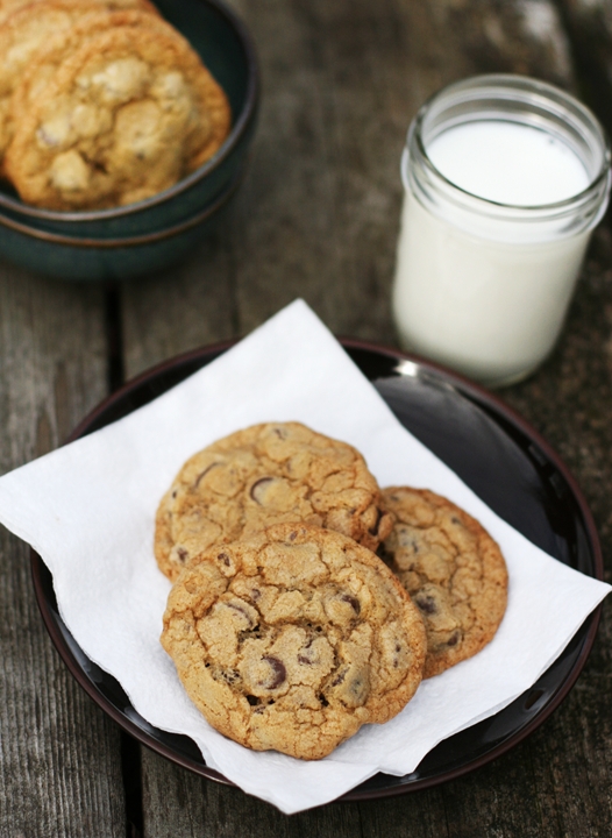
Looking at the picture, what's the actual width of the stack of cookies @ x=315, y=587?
11.3 cm

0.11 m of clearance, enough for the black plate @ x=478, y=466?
no

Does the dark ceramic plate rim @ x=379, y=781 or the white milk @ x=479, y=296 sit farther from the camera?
the white milk

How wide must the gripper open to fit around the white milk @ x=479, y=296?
6.8 cm

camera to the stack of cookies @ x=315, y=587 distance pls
42.0 cm

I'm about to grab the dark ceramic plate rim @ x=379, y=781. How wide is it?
18.5 cm

